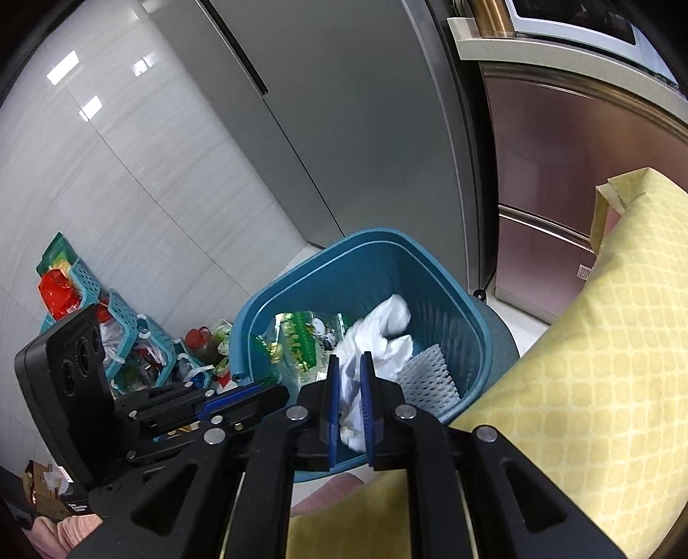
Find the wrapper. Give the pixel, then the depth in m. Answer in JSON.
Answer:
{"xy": [301, 335], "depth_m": 0.168}

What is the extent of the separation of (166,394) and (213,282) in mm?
1154

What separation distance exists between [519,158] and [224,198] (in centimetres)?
110.6

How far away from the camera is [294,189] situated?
0.963m

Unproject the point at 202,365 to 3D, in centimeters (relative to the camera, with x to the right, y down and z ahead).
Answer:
(-68.9, 32.4, 110.7)

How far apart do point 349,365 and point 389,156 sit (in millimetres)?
514

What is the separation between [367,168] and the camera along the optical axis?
58.6 cm

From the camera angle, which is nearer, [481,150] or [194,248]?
[481,150]

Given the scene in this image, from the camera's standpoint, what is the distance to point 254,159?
3.128 feet

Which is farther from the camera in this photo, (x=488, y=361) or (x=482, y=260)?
(x=482, y=260)

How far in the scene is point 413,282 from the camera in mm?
252

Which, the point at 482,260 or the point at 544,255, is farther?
the point at 482,260

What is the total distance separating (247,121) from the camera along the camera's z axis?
72.7 cm

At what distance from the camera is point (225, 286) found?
1.231 m

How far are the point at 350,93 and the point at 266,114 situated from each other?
364 mm

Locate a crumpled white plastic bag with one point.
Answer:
(386,327)

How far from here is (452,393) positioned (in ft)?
0.783

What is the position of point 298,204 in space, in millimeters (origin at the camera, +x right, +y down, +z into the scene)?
(-199, -396, 1058)

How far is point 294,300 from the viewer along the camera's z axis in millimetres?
278
